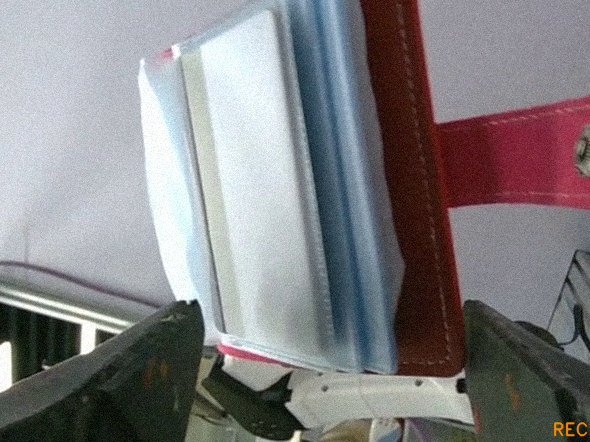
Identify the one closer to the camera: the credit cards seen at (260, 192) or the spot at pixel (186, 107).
The credit cards seen at (260, 192)
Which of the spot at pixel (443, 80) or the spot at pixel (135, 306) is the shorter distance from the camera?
The spot at pixel (443, 80)
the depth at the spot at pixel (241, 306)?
6.3 inches
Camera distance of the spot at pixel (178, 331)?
5.0 inches
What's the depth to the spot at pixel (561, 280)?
29.0 inches
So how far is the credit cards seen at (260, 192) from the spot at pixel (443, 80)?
24.0 inches
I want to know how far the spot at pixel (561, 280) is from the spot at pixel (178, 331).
28.8 inches
